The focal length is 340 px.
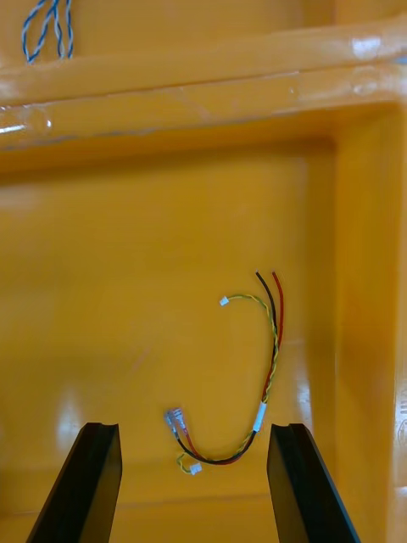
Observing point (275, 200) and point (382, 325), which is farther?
point (275, 200)

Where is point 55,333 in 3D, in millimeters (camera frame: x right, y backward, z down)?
(-99, -234, 44)

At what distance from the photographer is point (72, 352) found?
0.778 feet

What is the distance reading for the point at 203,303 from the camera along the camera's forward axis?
8.98 inches

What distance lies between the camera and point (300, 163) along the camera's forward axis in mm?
205

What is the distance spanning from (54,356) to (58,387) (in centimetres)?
2.5

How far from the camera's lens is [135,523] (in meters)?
0.263

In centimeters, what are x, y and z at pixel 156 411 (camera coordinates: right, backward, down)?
(-3.0, -25.0, 10.5)

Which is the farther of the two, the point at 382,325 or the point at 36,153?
the point at 382,325

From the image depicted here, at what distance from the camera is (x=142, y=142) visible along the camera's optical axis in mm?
162

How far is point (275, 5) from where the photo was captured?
0.185 m

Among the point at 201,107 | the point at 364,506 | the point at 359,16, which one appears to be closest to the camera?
the point at 201,107

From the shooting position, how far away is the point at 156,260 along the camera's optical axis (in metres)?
0.220

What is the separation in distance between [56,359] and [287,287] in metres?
0.170

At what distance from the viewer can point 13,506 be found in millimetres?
273

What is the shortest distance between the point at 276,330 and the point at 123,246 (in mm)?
120

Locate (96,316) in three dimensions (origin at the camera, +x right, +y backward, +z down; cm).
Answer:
(-6.9, -23.0, 3.1)

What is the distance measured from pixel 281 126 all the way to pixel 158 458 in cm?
24.9

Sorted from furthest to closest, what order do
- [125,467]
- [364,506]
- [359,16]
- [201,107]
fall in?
[125,467] → [364,506] → [359,16] → [201,107]

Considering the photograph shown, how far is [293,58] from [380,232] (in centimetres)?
9.7

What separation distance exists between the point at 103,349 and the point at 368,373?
0.574ft

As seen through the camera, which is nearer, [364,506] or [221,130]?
[221,130]

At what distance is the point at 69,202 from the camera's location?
0.210 metres
